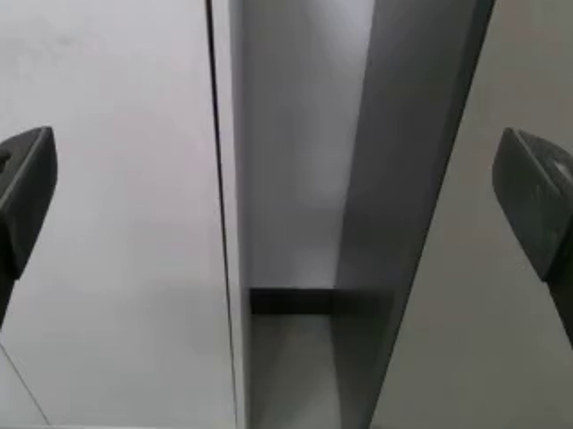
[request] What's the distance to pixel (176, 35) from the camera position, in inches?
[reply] 16.1 inches
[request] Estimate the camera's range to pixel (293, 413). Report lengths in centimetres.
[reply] 105.1 centimetres
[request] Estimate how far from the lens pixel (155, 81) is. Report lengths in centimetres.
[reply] 43.5 centimetres
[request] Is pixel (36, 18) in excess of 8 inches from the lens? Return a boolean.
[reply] true
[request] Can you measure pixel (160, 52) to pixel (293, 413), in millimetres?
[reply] 792 millimetres
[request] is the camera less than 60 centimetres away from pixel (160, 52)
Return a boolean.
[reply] true
